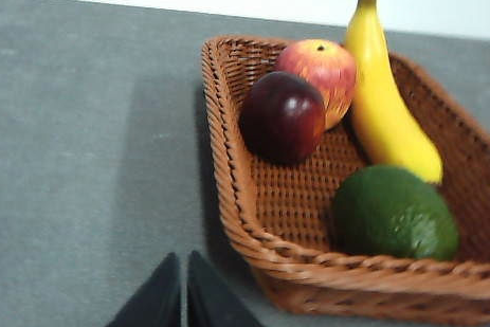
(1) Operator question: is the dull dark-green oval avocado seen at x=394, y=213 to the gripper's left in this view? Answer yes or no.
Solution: No
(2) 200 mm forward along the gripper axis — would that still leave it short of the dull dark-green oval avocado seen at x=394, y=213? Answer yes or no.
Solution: No
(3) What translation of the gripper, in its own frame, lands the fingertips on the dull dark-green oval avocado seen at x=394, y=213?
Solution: Right by 106 mm / down by 45 mm / forward by 114 mm
